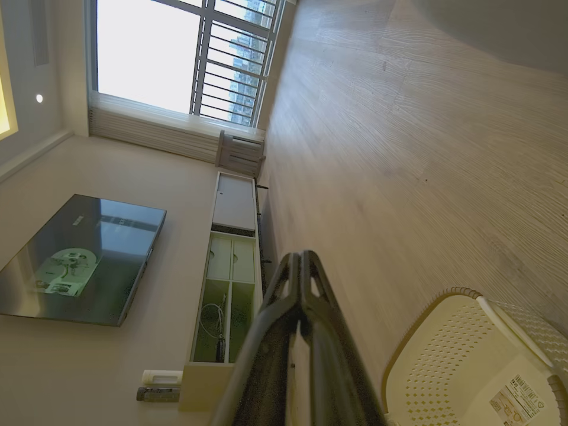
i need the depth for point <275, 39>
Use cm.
approximately 356.6 cm
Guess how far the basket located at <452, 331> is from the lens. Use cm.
approximately 46.0 cm
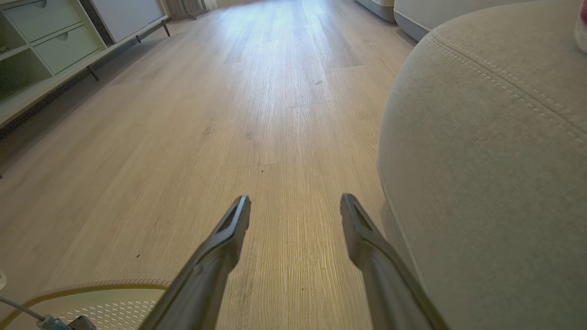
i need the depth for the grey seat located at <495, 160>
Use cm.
approximately 16.1 cm
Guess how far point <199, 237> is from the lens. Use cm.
approximately 51.3 cm
